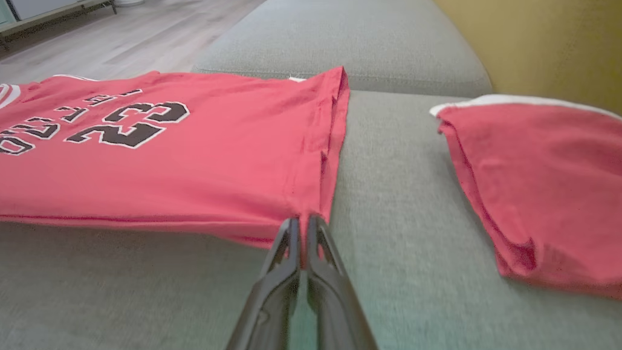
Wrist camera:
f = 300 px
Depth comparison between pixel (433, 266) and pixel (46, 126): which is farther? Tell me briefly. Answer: Pixel (46, 126), I'd say.
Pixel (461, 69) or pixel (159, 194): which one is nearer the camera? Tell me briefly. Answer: Pixel (159, 194), I think.
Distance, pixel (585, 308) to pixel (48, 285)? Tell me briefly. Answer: Close to 27.6 cm.
